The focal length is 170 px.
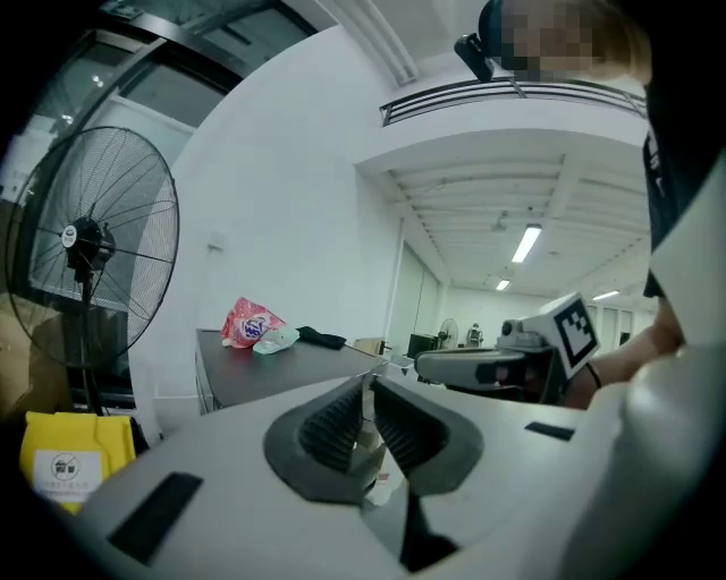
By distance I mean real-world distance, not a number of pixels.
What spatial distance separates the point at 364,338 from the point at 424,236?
2.246 meters

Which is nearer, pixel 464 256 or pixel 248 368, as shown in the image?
pixel 248 368

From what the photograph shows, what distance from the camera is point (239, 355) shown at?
0.419 meters

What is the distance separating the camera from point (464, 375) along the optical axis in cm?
11.2

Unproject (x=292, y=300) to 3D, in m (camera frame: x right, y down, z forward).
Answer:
(-0.518, 0.077, 1.159)

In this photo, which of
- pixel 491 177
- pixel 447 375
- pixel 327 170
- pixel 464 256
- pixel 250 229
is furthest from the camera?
pixel 464 256

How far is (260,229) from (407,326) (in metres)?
3.111

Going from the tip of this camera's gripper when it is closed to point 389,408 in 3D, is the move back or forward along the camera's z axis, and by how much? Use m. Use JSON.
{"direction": "back", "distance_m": 0.026}

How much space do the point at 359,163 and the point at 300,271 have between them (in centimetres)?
124.6

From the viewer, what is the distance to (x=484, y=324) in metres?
4.070

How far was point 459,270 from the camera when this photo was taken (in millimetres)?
4273

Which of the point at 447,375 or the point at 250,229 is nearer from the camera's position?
the point at 447,375

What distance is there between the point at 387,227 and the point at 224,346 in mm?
2103

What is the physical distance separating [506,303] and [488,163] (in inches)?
158.90

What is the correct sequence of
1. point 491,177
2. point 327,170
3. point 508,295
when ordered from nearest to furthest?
1. point 327,170
2. point 491,177
3. point 508,295

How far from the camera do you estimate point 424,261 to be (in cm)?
369.6

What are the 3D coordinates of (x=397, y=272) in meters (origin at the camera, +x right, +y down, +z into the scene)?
(0.463, -0.251, 2.401)

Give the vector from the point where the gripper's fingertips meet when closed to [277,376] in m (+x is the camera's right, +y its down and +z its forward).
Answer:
(-0.223, 0.160, 0.257)

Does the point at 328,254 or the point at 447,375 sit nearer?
the point at 447,375

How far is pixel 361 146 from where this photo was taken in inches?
58.29

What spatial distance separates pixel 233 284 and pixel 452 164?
2193 mm

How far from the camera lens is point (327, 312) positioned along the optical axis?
4.731ft

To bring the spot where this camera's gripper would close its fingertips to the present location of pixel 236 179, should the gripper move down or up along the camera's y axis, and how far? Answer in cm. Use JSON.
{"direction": "up", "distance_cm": 68.7}

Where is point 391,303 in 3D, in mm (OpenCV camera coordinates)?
(369, 180, 2326)

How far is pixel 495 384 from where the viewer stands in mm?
106

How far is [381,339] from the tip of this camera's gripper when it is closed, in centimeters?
214.3

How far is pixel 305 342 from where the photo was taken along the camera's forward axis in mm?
735
